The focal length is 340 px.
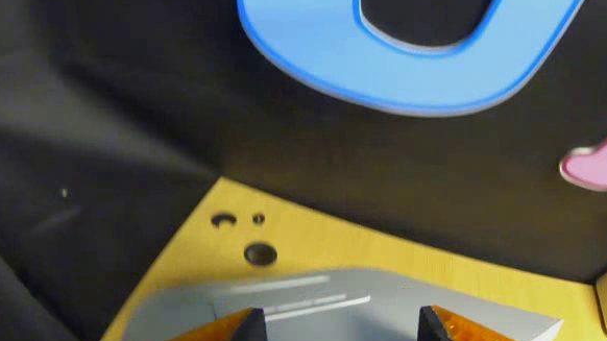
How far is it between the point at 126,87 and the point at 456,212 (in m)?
0.524

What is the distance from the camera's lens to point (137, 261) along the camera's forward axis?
675 millimetres

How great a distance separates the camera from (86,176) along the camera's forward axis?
527 mm

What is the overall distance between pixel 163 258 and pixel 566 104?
597 mm

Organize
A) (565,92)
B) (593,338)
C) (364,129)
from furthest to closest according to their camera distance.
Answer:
(593,338) > (364,129) > (565,92)

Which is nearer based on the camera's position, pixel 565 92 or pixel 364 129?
pixel 565 92

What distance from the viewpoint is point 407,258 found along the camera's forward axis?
579 millimetres

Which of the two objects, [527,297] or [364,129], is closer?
[364,129]

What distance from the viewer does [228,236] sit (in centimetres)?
55.6

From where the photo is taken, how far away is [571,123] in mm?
270

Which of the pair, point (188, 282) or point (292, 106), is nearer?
point (292, 106)

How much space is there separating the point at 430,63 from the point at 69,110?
1.698 ft

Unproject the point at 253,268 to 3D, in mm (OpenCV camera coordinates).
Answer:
(-83, 177, 513)

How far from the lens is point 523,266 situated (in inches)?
21.64

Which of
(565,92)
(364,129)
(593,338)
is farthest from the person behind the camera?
(593,338)

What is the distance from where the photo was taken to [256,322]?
139 mm

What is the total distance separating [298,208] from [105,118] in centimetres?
39.3

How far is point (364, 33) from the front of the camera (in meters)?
0.274

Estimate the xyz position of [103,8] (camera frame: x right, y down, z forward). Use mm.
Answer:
(-254, -222, 313)

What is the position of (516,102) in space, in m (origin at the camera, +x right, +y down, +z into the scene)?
(0.211, -0.079, 0.279)

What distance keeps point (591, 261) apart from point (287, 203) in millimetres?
645

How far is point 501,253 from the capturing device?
1.748 ft

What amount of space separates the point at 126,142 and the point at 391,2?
472 millimetres
